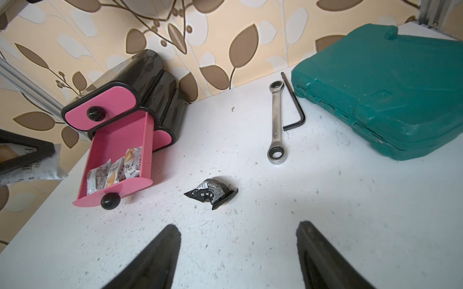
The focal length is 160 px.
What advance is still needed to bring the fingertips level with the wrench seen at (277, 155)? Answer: ~7.3in
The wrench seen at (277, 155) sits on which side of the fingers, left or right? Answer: Right
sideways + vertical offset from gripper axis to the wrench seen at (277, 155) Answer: 2.9in right and 2.4in down
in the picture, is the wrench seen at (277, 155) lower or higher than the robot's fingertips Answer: Higher
